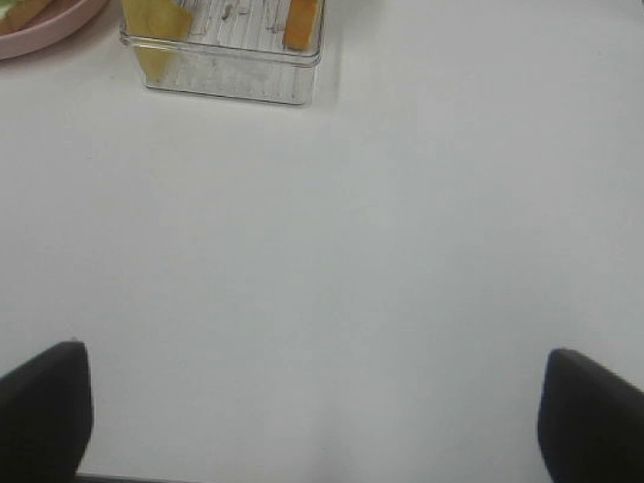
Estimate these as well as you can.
The camera is separated from the spot at [327, 257] by 37 centimeters.
The camera is separated from the spot at [278, 214] by 38 centimeters.
The camera is separated from the spot at [179, 307] by 34 centimeters.
The camera is separated from the spot at [341, 344] by 34 centimeters.
The camera is separated from the spot at [170, 447] by 31 centimeters.
The camera is separated from the spot at [106, 238] by 36 centimeters.
